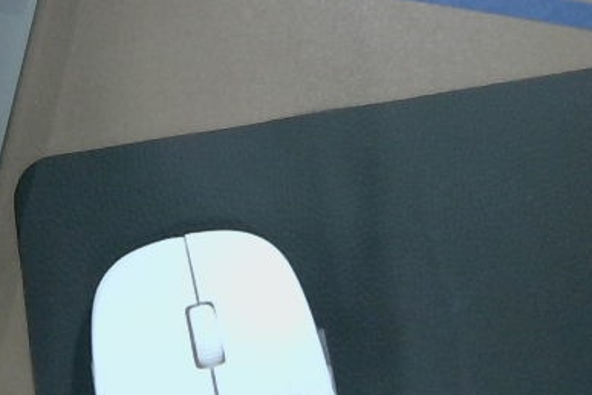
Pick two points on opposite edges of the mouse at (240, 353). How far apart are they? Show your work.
Physical size: about 5.7 cm
Edge pixels: (92, 353), (326, 353)
Apparent size = 326 - 92 = 234 px
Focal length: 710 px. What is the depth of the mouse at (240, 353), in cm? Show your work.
Depth = focal length * physical size / apparent size = 710 * 5.7 / 234 = 17.3 cm
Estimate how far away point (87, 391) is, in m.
0.19
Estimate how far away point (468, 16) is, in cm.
23.3
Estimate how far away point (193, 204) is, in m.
0.21
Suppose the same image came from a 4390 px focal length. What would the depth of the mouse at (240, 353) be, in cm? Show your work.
Depth = focal length * physical size / apparent size = 4390 * 5.7 / 234 = 106.9 cm
